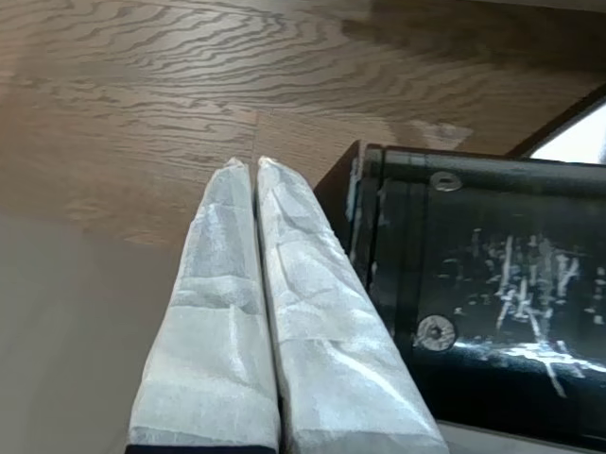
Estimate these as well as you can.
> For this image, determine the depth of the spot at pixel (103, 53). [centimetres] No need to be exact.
Estimated at 94 cm.
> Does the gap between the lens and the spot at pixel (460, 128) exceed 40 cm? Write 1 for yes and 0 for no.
1
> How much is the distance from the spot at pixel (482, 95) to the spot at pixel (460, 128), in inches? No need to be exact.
Looks like 2 in.
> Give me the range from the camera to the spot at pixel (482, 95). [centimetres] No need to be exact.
Estimated at 86 cm.
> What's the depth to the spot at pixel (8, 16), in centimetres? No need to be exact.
It's 95 cm away.
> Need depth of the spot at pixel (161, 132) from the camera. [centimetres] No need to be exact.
Estimated at 95 cm.
